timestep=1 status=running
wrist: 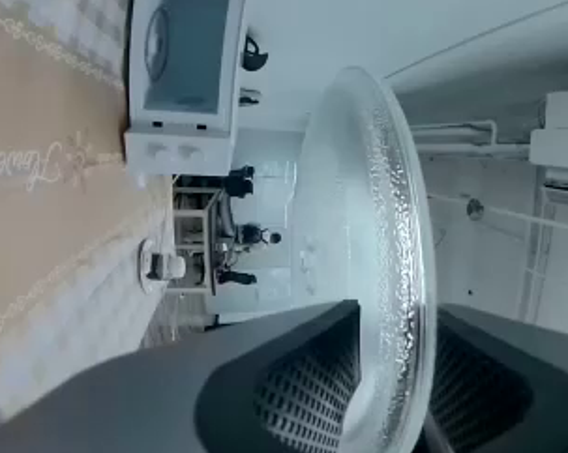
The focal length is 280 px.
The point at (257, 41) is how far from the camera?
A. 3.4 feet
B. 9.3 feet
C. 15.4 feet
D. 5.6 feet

D

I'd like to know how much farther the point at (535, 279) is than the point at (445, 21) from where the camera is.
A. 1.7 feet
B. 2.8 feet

B

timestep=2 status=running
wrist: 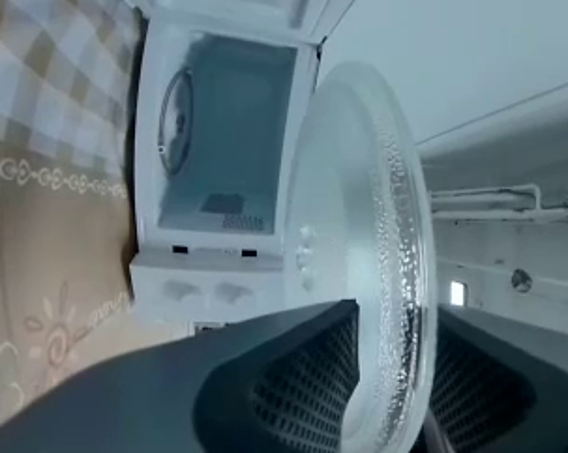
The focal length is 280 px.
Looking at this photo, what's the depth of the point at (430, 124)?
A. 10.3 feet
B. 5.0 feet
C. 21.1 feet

B

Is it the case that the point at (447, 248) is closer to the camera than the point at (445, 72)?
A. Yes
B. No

B

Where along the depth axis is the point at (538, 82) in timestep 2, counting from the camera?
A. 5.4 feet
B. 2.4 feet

B

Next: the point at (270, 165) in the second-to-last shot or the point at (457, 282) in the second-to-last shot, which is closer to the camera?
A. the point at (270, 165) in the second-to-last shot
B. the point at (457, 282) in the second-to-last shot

B

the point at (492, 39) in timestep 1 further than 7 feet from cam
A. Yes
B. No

B

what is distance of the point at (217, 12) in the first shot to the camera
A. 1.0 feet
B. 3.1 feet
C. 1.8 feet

C

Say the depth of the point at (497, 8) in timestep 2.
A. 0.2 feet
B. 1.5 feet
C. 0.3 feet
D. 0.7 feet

B

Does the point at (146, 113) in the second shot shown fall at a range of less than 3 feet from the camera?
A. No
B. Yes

B

